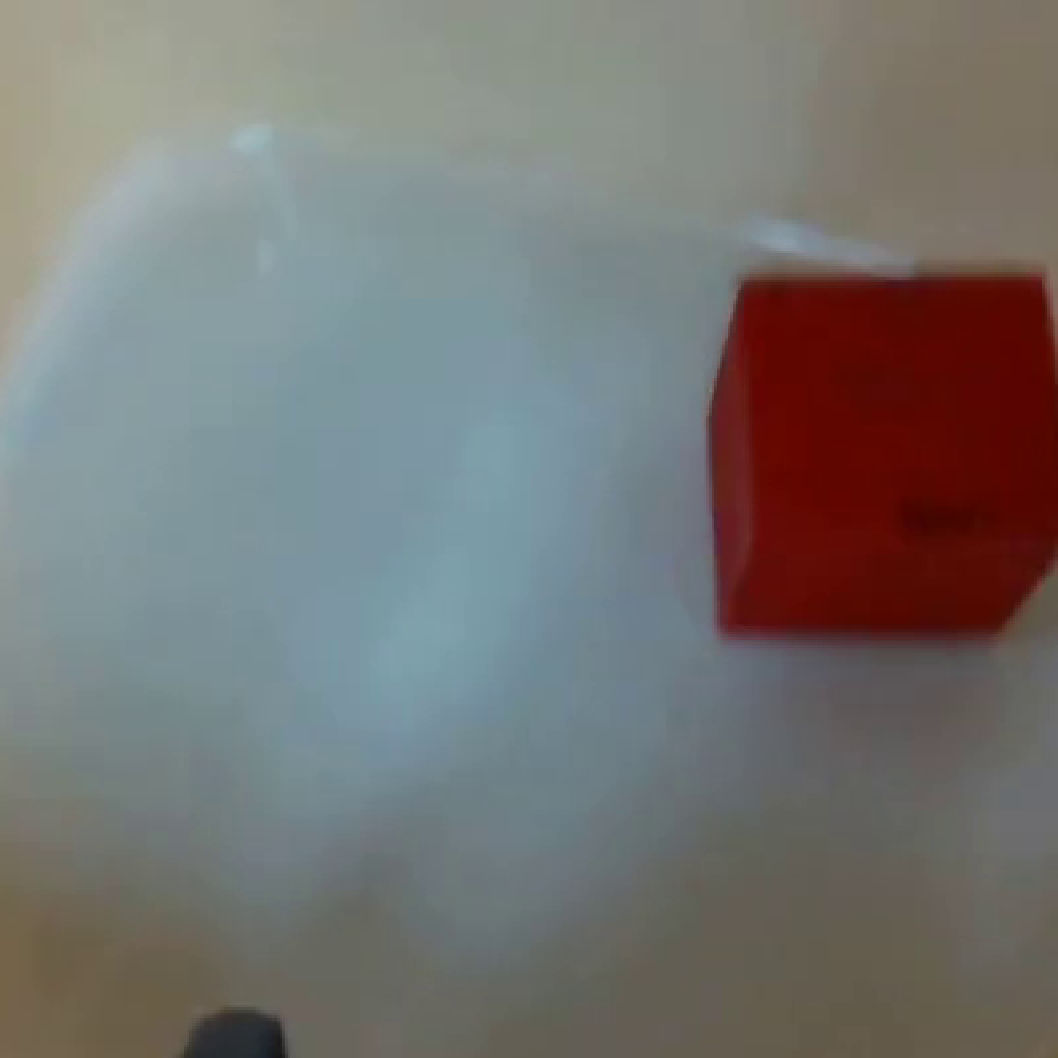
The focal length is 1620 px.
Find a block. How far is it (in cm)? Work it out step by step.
Pixel: (891, 454)
Edge pixels: (894, 278), (894, 635)
Apparent size = 635 - 278 = 357 px
Real size ≈ 6.0 cm
Distance = focal length · real size / apparent size = 1620 · 6.0 / 357 = 27.2 cm
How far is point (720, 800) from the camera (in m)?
0.28
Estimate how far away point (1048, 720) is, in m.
0.28
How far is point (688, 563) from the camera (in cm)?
29.8
